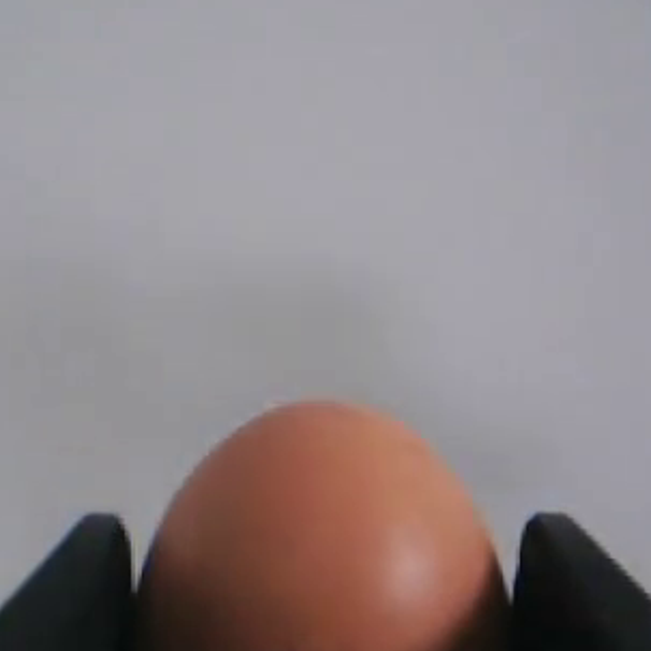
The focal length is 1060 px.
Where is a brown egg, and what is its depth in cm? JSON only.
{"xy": [323, 615], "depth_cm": 9.7}
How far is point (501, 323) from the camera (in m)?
0.400
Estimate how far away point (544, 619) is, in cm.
10.5
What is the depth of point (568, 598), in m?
0.099
